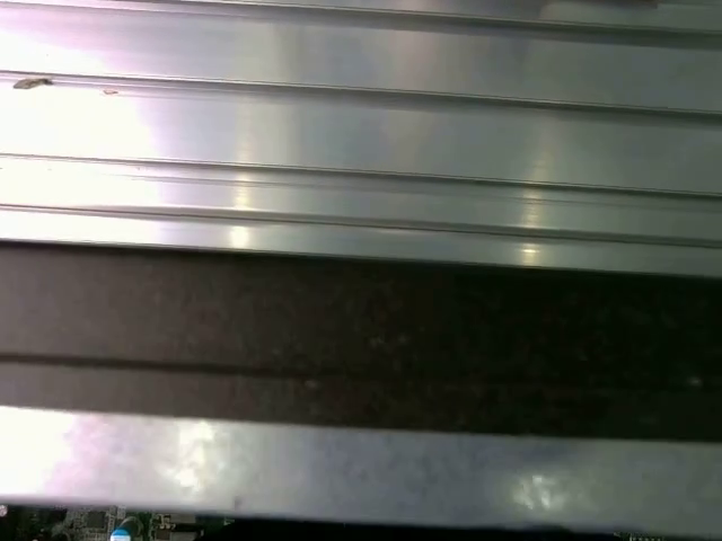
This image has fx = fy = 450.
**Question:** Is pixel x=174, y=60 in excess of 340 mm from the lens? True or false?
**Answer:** False.

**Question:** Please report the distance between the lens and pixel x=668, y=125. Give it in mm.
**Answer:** 208

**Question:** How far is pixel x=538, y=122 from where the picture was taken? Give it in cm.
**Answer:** 21.1

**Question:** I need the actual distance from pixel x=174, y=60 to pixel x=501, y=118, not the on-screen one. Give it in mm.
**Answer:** 158

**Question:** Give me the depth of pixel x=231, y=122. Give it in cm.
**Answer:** 21.2

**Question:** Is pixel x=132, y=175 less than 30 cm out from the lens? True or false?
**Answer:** True.

